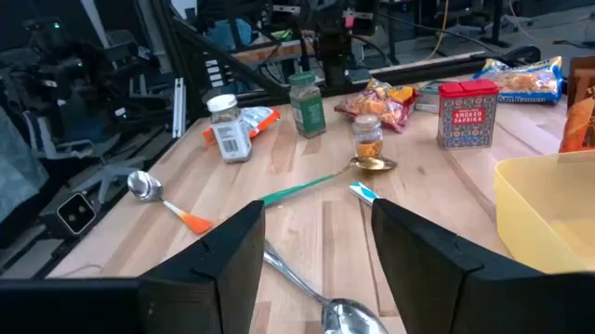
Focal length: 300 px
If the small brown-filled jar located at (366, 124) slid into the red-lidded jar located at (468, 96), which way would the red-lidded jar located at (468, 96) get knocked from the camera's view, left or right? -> right
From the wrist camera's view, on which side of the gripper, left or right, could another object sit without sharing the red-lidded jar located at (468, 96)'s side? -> left
